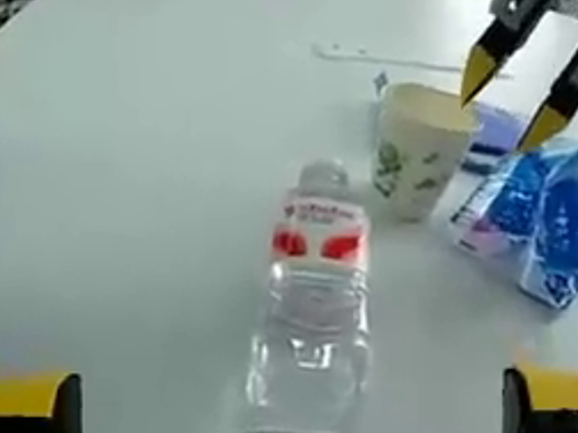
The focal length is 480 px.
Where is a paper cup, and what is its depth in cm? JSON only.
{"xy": [427, 129], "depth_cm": 29.7}
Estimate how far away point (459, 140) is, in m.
0.30
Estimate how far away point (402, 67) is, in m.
0.60
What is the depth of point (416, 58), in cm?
64.2
